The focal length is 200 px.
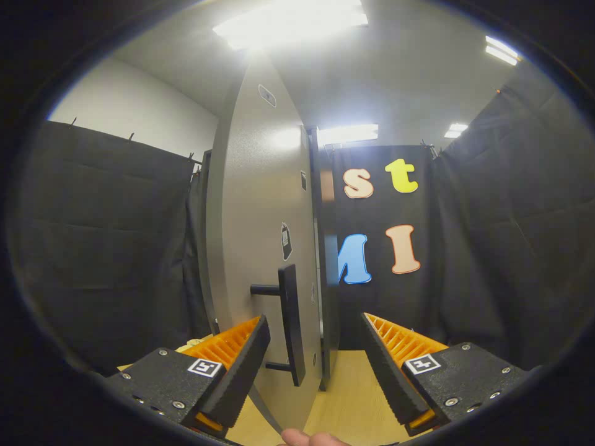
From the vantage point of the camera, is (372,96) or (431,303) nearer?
(431,303)

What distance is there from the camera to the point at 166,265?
3.579 feet

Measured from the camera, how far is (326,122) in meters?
2.412

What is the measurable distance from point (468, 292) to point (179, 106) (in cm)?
279.3

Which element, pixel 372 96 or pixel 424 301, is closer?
pixel 424 301

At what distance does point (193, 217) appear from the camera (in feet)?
4.353

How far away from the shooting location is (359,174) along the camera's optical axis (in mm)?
1152

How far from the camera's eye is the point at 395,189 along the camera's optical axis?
1050 millimetres

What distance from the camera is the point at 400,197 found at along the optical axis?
40.50 inches

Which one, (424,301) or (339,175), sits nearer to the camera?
(424,301)

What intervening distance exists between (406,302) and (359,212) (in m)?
0.630

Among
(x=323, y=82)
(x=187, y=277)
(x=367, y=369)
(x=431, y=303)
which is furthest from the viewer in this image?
(x=323, y=82)

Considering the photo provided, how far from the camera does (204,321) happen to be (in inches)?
41.64

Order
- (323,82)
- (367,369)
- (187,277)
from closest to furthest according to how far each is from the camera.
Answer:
(367,369) < (187,277) < (323,82)

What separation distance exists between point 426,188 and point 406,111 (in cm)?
176.2

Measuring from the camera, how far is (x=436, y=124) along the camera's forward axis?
6.450 ft

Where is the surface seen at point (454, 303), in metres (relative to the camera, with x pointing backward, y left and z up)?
(-0.692, -0.754, -0.444)

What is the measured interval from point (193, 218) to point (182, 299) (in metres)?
0.646

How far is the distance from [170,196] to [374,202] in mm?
1358

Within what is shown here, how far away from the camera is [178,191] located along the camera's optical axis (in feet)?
4.337

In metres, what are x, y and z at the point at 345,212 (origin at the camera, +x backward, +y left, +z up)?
(-1.126, -0.270, 0.068)

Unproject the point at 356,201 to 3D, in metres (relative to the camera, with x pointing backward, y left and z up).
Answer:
(-1.116, -0.334, 0.146)

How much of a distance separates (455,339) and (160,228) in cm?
186.9
